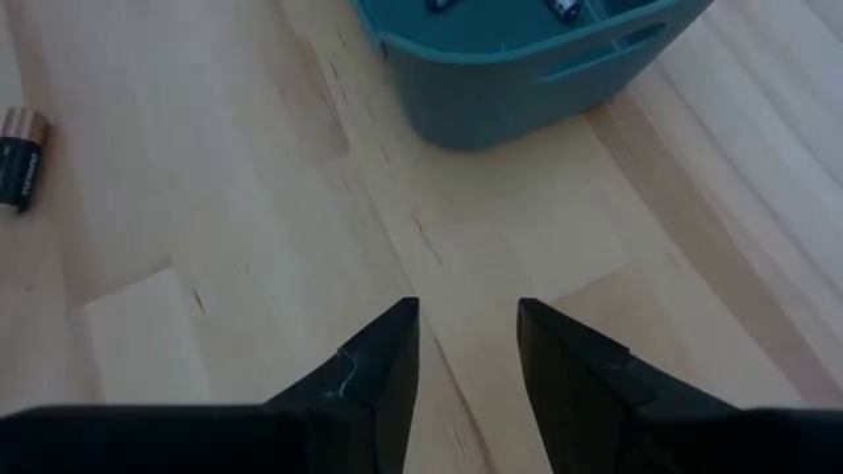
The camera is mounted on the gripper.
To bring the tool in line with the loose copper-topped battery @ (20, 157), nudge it left.
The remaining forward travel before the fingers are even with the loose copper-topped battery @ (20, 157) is 0.10 metres.
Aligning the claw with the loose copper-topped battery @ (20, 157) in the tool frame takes 0.20 metres to the left and 0.02 metres up.
